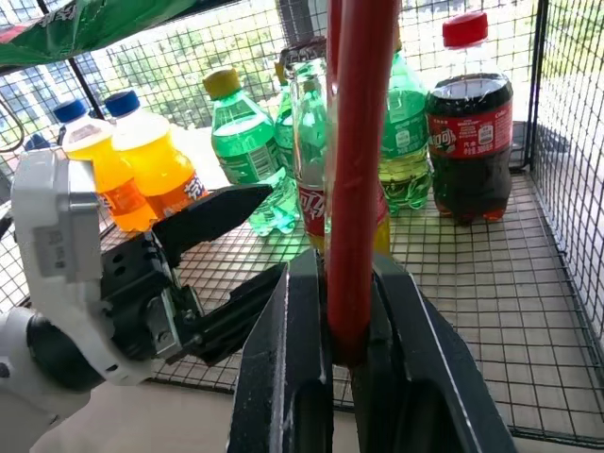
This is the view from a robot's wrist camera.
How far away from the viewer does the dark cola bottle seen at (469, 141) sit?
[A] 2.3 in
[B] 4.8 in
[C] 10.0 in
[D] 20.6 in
C
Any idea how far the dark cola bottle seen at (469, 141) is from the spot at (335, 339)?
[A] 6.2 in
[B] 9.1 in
B
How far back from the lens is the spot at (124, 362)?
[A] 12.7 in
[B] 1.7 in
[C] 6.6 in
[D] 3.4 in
C
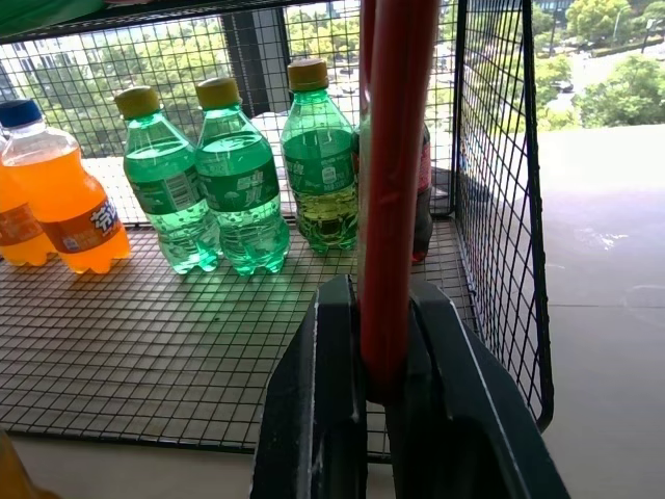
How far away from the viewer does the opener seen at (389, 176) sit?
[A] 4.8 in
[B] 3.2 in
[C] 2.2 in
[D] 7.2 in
C
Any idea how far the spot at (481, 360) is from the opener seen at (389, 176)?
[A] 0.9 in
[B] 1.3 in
B
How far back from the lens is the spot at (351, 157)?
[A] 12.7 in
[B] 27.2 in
A
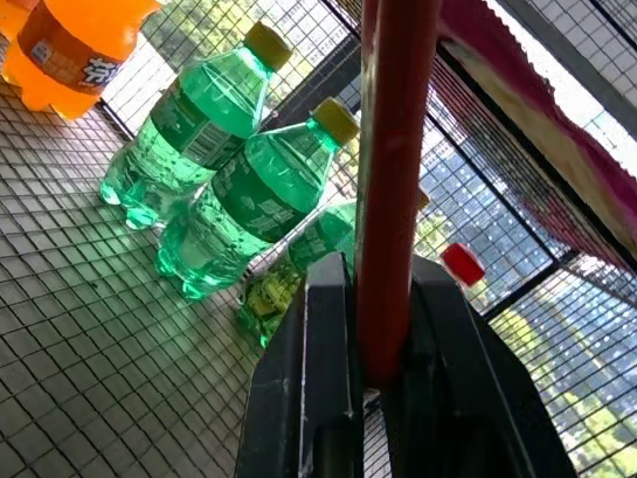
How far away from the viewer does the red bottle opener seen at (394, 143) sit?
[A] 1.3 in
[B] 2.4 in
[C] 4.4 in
B
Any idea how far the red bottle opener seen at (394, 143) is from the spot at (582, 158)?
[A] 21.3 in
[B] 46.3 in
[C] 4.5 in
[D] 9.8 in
C
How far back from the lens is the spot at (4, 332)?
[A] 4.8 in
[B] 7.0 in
B
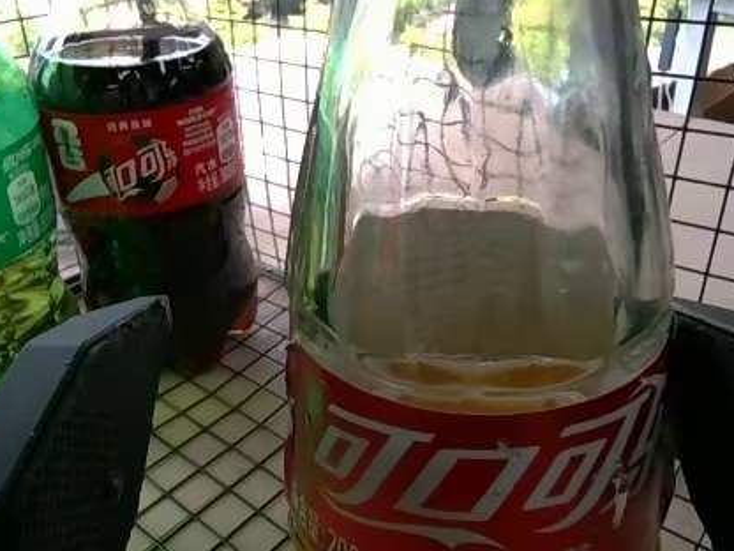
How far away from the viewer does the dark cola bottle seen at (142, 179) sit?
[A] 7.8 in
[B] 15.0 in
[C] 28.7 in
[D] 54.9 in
A
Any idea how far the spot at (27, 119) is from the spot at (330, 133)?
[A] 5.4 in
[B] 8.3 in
A
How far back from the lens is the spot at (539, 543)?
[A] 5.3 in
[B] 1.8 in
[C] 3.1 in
C
